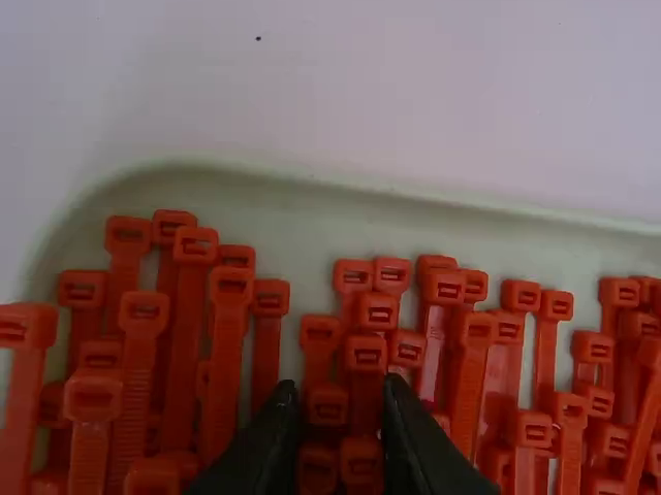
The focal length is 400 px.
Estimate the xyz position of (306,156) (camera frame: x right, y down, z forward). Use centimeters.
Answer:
(-0.9, -2.5, 10.7)

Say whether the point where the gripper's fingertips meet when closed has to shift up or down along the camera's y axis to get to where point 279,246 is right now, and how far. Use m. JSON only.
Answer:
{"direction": "up", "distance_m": 0.036}

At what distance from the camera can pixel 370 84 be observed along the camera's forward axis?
0.112 meters

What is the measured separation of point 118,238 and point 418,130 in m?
0.082

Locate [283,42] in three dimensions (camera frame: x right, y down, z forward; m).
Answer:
(-0.015, -0.057, 0.109)

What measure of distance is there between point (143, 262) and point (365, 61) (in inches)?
3.12

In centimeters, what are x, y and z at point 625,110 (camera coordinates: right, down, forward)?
(9.1, -4.5, 12.7)

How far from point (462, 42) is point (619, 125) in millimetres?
57

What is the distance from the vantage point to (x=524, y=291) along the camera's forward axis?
0.108m

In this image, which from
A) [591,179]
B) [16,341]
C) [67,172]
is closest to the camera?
[16,341]

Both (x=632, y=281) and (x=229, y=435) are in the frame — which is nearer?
(x=229, y=435)

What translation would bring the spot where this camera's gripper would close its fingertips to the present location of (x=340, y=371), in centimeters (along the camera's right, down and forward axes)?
(0.0, -0.6, 0.1)

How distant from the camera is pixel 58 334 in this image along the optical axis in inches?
3.33

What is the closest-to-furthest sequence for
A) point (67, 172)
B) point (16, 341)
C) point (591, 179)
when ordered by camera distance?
point (16, 341) < point (67, 172) < point (591, 179)

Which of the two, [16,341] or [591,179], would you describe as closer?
[16,341]

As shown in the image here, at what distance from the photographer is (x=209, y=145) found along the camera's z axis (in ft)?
0.338

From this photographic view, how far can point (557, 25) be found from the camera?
0.125 meters

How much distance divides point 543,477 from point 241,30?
14.1 centimetres

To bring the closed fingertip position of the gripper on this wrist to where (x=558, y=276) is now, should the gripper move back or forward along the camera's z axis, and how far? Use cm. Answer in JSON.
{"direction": "forward", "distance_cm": 1.9}

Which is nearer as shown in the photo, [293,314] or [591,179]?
[293,314]

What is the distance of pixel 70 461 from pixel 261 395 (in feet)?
0.126

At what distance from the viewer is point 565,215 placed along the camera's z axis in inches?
4.36

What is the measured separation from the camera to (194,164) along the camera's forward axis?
0.092 metres

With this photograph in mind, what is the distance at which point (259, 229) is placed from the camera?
9.9cm

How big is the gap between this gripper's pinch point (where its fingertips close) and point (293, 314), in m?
0.023

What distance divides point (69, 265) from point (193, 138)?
4.1cm

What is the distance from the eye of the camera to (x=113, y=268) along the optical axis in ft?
0.290
